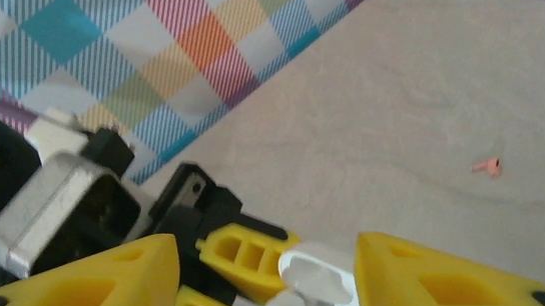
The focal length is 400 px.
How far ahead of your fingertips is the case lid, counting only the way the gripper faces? Ignoring sideways offset, the case lid is ahead of the fingertips along the tool axis by 3.2 centimetres.
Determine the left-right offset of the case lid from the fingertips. The lateral shift required before the jaws line up with the case lid is 2.0 centimetres to the right.
